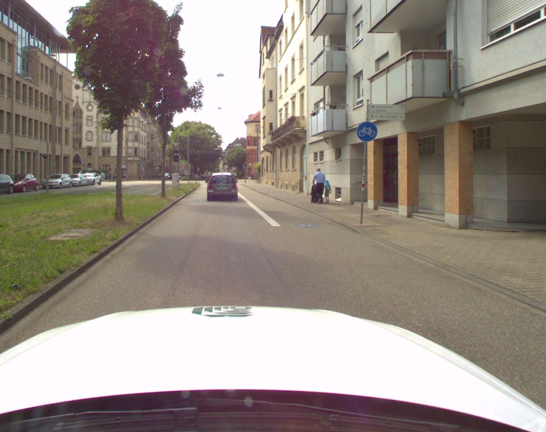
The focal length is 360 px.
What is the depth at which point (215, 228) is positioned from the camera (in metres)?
9.67

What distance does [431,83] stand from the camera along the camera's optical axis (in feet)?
33.6

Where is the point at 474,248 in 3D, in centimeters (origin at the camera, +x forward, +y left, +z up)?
(802, -386, -57)

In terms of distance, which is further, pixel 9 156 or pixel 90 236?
pixel 9 156

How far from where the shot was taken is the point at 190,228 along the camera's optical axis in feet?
32.0

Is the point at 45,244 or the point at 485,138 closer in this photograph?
the point at 45,244

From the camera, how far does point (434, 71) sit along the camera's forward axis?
1020cm

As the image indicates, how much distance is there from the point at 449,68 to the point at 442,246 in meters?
5.09

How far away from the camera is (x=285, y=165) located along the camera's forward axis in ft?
111

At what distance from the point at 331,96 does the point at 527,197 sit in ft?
38.7

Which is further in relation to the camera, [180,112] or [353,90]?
[180,112]

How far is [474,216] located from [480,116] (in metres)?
2.57

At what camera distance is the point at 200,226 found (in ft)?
33.1

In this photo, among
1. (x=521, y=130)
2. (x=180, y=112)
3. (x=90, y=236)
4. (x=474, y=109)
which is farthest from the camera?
(x=180, y=112)

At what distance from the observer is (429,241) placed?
8.87 metres

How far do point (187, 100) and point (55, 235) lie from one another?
11.9 meters

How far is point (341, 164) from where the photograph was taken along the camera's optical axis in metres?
19.1

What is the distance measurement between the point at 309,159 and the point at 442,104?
14.6 m

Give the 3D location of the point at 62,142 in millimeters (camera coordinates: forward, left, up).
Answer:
(41754, 26660, 8977)

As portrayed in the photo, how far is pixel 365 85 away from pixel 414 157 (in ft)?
15.2

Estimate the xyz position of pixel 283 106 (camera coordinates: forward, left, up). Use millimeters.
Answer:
(33971, -861, 10201)

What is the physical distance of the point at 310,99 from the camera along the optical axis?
2442 centimetres

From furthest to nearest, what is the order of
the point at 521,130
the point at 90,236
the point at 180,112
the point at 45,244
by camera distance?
the point at 180,112
the point at 521,130
the point at 90,236
the point at 45,244
